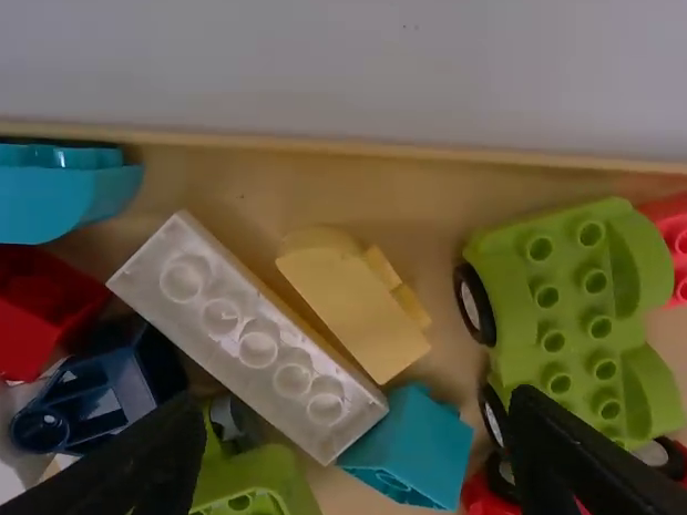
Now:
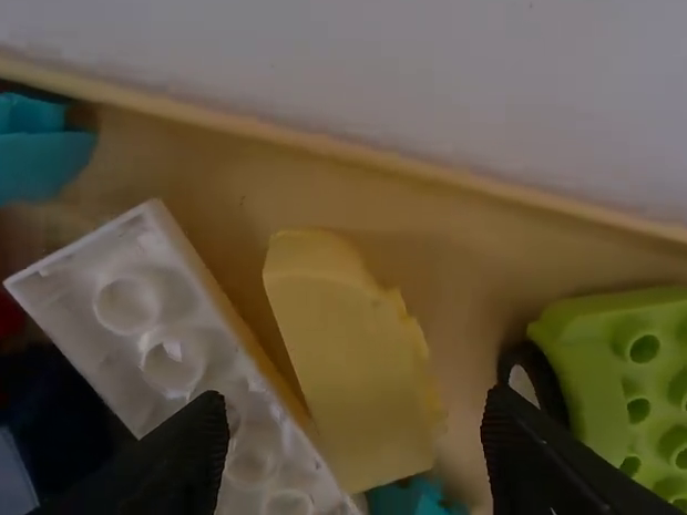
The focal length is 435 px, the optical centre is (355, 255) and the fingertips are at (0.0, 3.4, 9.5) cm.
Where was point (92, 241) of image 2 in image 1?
[150, 246]
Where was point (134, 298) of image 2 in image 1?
[185, 278]
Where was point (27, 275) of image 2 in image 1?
[118, 276]
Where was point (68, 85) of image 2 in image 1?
[119, 135]
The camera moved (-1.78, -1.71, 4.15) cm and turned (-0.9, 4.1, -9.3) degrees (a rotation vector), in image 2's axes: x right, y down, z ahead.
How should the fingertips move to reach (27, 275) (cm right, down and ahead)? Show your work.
In image 1: (118, 276)
Lens distortion: small
Without the rotation = (118, 276) rotated by (0.9, -4.1, 9.3) degrees = (76, 227)
Parallax in x = 76 - 27 = 49 px
Pixels from centre = 76 - 355 = -279 px
Depth = (focal length · move right - pixels from centre · move ahead) / parallax = (435 · (-1.78) - (-279) · 4.15) / 49 = (-774.3 - (-1157.85)) / 49 = 383.55 / 49 = 7.8 cm
Right of the camera = (x - centre x) · depth / focal length = (27 - 355) · 7.8 / 435 = -5.9 cm
Down from the camera = (y - centre y) · depth / focal length = (275 - 255) · 7.8 / 435 = 0.4 cm
From the fingertips = (right, down, depth) - fingertips = (-5.9, 0.4, 7.8) - (0.0, 3.4, 9.5) = (-5.9, -3.0, -1.7) cm
Between the fingers? no
